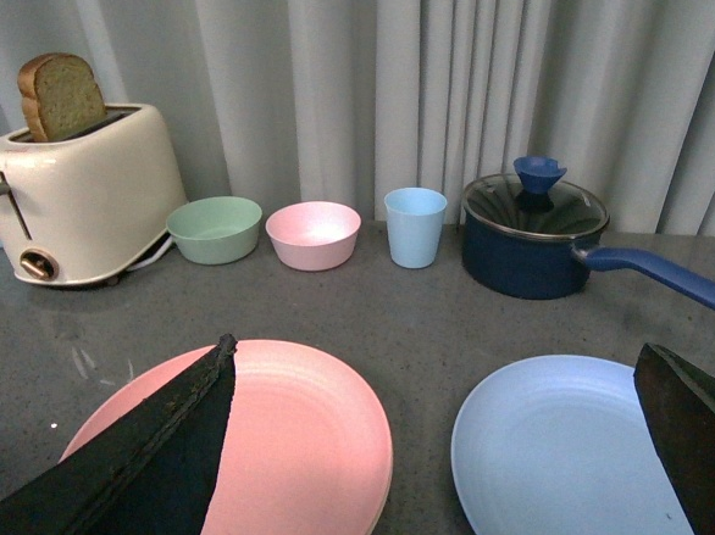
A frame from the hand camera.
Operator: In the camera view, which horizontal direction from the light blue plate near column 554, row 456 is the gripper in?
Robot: Left.
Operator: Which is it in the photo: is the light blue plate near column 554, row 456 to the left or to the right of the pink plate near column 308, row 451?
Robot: Right.
